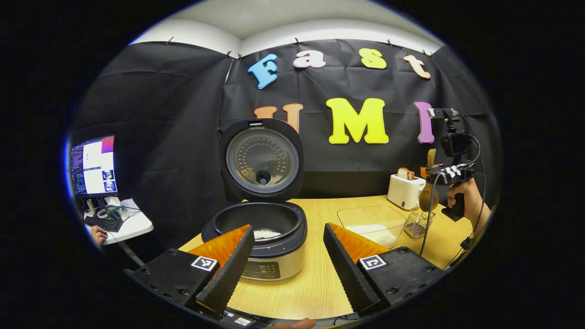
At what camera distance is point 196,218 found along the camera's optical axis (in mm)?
765

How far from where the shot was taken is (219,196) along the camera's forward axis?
910 millimetres

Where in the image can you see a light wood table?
(315, 278)

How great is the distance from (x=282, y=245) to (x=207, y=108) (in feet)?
3.35

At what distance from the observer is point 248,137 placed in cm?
32.7

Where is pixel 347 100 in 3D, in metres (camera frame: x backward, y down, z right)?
(-0.692, -0.418, 0.314)

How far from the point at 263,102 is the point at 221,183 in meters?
0.69

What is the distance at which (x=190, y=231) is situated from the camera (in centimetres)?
71.6

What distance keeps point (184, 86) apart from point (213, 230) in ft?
3.32

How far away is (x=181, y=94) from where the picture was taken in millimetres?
623

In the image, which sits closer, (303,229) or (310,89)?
(303,229)

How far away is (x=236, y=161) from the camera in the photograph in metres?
0.35

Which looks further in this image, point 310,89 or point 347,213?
point 310,89

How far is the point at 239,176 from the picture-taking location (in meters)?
0.37

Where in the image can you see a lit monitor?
(93,165)

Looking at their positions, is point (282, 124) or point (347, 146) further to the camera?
point (347, 146)

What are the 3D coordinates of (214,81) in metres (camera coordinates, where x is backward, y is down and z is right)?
(-0.795, -0.724, -0.579)

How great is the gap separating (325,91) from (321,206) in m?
0.73

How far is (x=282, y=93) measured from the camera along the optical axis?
81.9cm
